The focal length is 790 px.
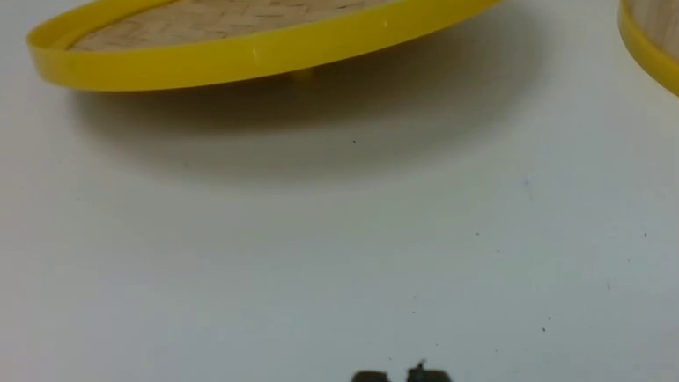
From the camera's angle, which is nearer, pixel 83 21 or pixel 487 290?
pixel 487 290

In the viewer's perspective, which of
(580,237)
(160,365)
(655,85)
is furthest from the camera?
(655,85)

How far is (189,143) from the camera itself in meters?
0.405

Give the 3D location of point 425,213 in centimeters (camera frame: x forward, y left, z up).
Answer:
(34.7, -3.8, -1.0)

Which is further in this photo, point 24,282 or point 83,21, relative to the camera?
point 83,21

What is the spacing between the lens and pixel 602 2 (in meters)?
0.491

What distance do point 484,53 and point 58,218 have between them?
0.799 ft

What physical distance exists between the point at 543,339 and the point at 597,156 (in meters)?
0.120

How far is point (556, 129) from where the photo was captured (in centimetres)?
38.9

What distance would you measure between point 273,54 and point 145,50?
0.051 m

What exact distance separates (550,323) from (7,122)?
304 millimetres

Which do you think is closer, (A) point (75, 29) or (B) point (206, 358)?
(B) point (206, 358)

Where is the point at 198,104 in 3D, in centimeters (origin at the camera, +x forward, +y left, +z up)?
(43.4, 7.5, 4.6)

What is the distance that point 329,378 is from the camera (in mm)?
279

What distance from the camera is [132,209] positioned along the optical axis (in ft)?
1.206

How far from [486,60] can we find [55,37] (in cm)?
23.1

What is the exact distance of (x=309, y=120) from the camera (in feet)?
1.356

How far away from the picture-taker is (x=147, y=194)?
0.375 m

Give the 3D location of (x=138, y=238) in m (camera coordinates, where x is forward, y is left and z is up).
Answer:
(0.350, 0.087, -0.021)

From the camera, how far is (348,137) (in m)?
0.398

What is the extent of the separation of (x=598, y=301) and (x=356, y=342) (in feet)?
0.308

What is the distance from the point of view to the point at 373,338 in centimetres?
29.3

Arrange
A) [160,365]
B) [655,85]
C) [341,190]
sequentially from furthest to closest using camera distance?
[655,85] → [341,190] → [160,365]
